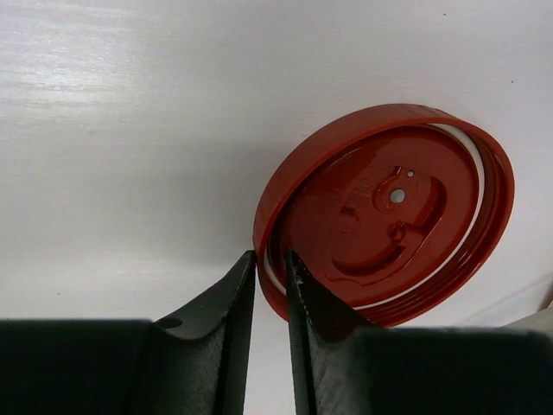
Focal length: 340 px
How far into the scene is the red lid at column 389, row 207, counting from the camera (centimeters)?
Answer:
14.6 centimeters.
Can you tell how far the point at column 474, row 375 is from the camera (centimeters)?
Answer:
3.1 centimeters.
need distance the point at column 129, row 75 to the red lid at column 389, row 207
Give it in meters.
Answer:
0.111 meters.
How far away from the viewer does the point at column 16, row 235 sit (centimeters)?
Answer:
12.5 centimeters.
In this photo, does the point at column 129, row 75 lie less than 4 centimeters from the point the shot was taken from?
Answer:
Nope.
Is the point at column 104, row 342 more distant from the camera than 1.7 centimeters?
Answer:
Yep.
